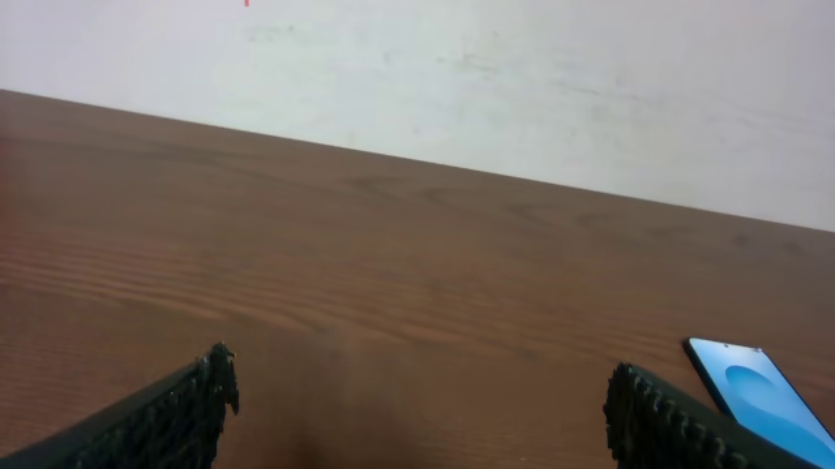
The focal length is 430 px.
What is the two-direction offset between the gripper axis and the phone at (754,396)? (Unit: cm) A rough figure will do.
26 cm to the right, 19 cm down
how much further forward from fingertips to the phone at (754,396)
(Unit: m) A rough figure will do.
0.17 m
